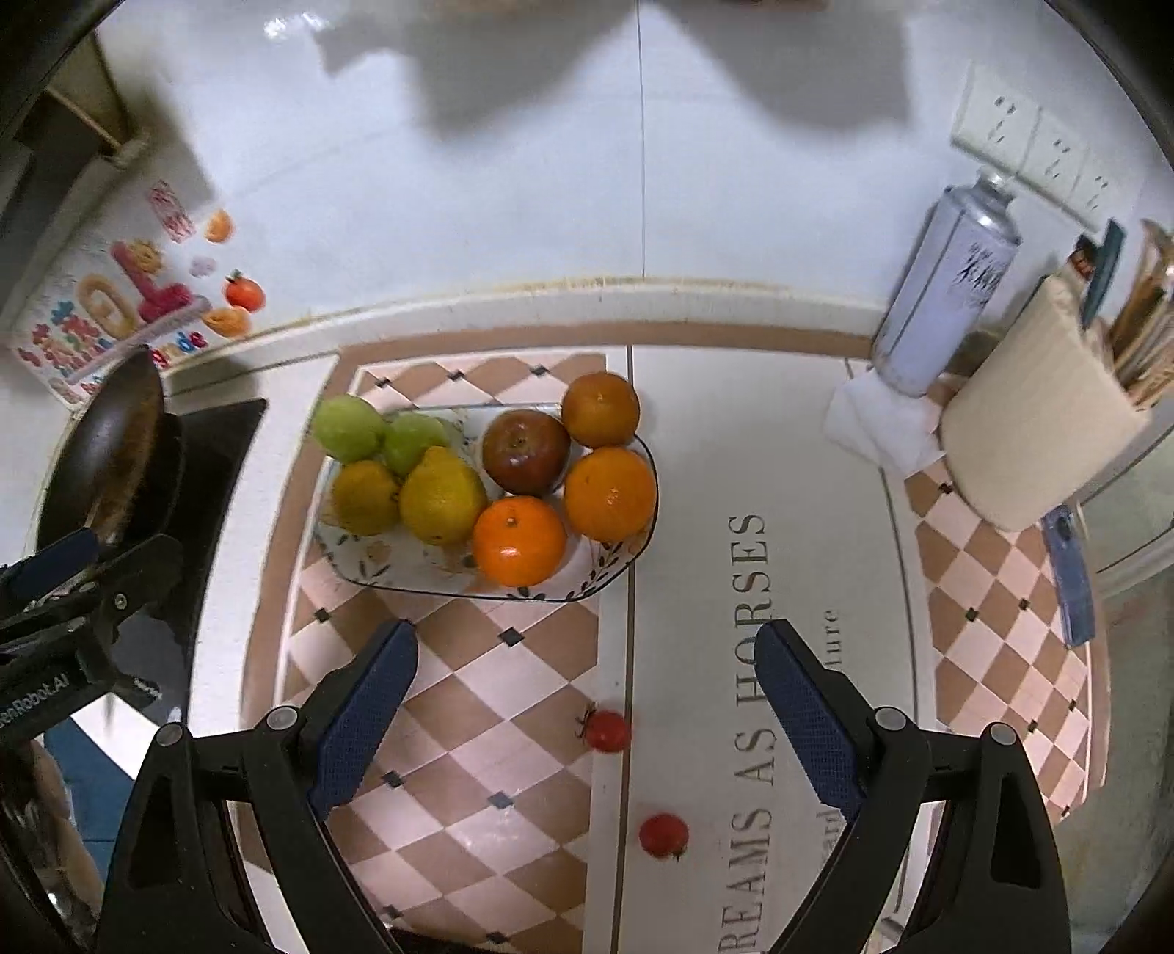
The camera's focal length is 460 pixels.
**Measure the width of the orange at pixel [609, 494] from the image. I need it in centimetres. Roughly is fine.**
6 centimetres

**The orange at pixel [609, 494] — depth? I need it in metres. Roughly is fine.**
0.28 metres

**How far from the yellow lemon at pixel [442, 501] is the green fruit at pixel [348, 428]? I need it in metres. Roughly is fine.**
0.11 metres

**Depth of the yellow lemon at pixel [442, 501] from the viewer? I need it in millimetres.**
290 millimetres

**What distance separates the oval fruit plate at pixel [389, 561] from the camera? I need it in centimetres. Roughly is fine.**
33 centimetres

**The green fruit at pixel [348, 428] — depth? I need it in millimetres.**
316 millimetres

